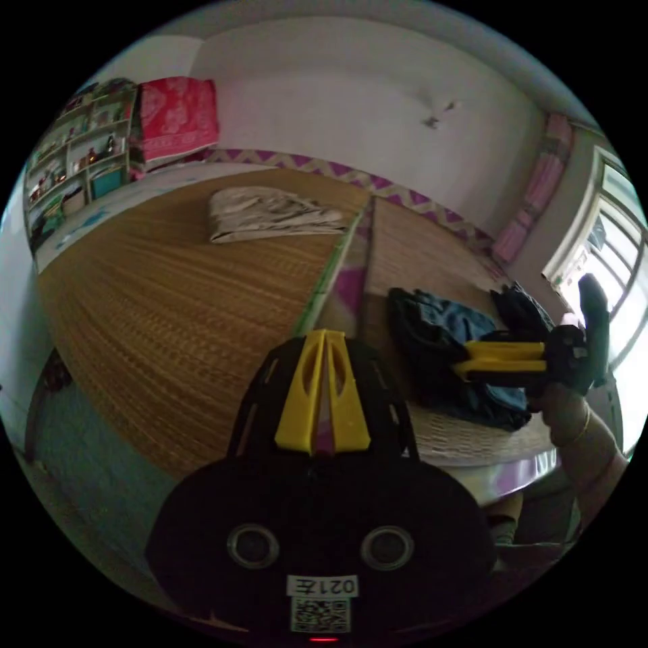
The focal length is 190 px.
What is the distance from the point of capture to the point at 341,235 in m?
0.651

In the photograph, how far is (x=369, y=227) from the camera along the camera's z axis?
879 millimetres

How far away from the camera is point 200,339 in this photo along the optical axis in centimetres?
27.7

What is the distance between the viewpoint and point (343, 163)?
5.345 ft

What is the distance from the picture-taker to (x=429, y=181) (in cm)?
154.2

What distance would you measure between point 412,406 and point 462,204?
2482 mm

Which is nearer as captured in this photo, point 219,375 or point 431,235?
point 219,375

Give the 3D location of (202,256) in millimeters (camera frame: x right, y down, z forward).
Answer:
(-320, -186, 402)

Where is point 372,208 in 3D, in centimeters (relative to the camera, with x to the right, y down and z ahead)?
(32.6, -89.5, 121.4)

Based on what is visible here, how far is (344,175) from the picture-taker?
1731 mm

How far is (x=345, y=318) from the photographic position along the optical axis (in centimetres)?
42.8

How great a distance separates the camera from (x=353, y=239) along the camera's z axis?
28.04 inches

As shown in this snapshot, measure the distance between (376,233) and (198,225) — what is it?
2.447 feet

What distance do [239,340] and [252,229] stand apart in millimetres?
369

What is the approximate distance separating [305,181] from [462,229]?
188.5 cm

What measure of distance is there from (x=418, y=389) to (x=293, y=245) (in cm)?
49.8

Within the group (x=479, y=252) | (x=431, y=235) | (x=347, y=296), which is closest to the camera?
(x=347, y=296)

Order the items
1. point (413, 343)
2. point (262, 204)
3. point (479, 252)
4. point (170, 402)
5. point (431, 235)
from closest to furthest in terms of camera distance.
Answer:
point (170, 402) → point (413, 343) → point (262, 204) → point (431, 235) → point (479, 252)

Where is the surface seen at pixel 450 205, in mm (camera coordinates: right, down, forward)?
(1421, -1440, 1649)

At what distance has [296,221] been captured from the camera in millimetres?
572

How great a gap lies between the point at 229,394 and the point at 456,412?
0.417 metres

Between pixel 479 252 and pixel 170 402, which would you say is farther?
pixel 479 252
